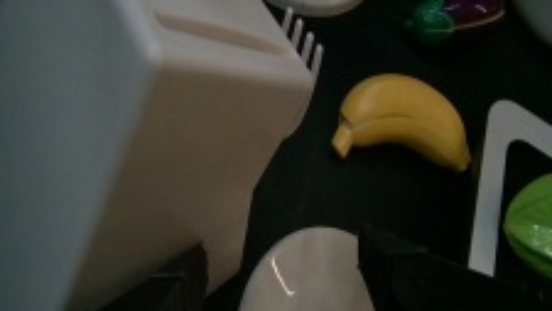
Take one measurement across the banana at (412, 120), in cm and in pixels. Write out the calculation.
Physical size ≈ 7.9 cm
Edges: (338, 110), (462, 127)
Apparent size = √((462 − 338)² + (127 − 110)²) = 125 px
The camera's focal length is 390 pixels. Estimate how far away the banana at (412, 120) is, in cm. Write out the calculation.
Depth = focal length × physical size ÷ apparent size = 390 × 7.9 ÷ 125 = 24.6 cm
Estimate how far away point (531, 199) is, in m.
0.195
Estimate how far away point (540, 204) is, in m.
0.191
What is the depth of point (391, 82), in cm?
23.8
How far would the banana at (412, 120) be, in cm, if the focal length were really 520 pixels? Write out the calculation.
Depth = focal length × physical size ÷ apparent size = 520 × 7.9 ÷ 125 = 32.9 cm
